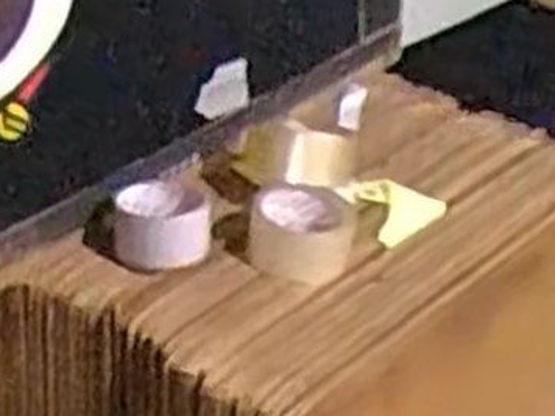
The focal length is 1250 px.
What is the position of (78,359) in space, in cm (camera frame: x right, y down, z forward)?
(-17.2, 13.1, 107.0)

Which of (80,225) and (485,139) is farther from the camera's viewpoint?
(485,139)

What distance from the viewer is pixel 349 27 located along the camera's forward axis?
1.45m

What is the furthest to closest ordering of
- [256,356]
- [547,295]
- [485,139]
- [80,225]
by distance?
[485,139]
[547,295]
[80,225]
[256,356]

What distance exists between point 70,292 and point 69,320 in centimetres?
2.4

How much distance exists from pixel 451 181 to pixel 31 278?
1.572 feet

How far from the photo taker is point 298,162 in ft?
4.02

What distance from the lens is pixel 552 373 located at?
1.26 meters

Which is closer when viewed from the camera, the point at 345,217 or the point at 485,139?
the point at 345,217

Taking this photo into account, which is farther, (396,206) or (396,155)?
(396,155)

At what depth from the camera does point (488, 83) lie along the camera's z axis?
2213mm

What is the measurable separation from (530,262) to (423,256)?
0.12 m

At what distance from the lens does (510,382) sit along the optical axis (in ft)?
3.77

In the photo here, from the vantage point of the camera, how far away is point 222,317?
103.3 centimetres

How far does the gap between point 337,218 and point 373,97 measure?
385mm

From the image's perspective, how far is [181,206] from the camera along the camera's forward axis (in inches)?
42.97

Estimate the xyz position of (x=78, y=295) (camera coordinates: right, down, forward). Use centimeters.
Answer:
(-16.9, 7.5, 105.6)

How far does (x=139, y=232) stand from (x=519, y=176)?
1.518 feet

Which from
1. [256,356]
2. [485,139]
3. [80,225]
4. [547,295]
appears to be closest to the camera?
[256,356]

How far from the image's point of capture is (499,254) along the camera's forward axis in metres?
1.22

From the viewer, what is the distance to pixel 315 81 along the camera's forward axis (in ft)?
4.52

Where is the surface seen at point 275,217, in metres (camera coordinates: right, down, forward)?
(-0.002, 0.008, 1.115)

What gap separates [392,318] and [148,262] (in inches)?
8.50
